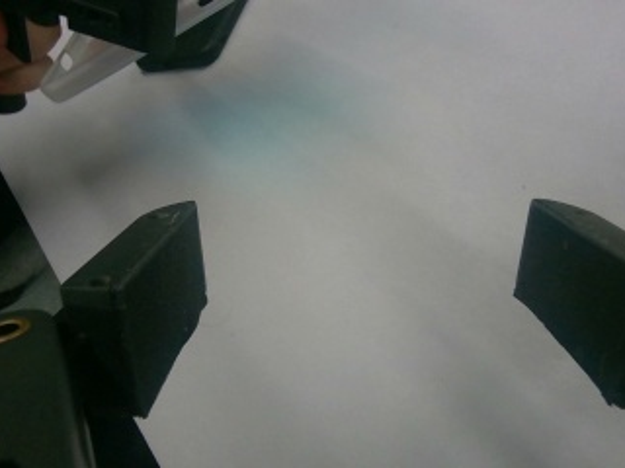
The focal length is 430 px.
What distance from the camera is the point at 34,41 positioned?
0.218m

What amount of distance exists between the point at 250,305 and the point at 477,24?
0.193 meters

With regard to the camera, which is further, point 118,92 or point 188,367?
point 118,92

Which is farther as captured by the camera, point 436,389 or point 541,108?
point 541,108

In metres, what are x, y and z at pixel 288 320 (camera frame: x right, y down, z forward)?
(-0.011, 0.038, 0.188)

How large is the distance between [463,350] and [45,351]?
13.4 cm

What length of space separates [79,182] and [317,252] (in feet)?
0.641

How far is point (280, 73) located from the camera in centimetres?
27.3

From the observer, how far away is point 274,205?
222 millimetres

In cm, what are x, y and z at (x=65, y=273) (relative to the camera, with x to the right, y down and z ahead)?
(-14.6, 2.4, 25.7)

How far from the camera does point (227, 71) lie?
295 mm

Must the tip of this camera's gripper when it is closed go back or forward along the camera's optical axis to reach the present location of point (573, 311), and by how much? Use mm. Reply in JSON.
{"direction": "back", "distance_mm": 30}

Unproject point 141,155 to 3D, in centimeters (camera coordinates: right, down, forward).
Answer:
(-11.3, -5.3, 28.7)

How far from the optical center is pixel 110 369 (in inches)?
2.75

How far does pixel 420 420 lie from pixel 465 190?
0.097 m

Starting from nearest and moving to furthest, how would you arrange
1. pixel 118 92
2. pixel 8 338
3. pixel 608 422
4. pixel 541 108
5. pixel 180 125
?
pixel 8 338
pixel 608 422
pixel 541 108
pixel 180 125
pixel 118 92

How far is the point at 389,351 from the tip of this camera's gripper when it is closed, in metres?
0.067

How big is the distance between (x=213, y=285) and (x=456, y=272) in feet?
0.378

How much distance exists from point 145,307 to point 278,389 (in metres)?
0.114

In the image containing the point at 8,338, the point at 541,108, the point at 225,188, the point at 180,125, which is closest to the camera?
the point at 8,338

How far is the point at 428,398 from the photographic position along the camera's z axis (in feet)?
0.495

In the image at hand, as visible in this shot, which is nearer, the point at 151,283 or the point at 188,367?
the point at 151,283

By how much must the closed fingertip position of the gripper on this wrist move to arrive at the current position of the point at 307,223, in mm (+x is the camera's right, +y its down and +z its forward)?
(-16, -12, 96)

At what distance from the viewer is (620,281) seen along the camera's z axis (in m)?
0.070

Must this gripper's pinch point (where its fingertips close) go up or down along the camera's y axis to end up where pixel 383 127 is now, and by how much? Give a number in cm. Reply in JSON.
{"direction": "up", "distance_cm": 6.2}

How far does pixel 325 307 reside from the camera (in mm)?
184

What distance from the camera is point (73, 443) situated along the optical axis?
0.049 m
